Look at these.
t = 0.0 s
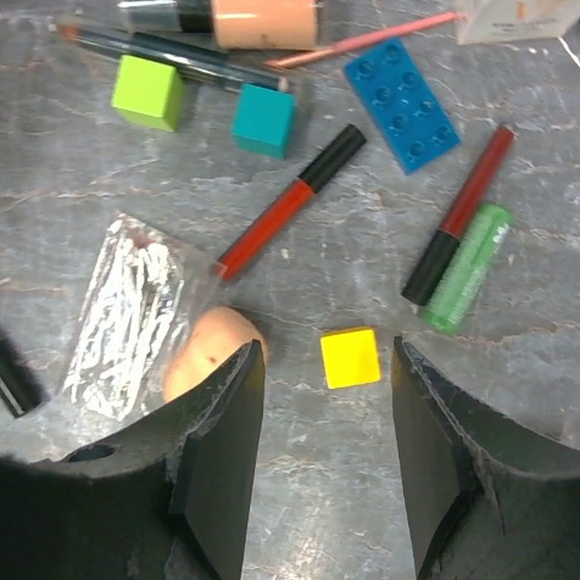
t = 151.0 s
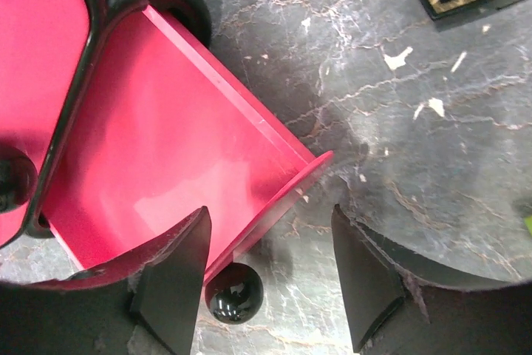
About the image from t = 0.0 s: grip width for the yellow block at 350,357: 2.6 cm
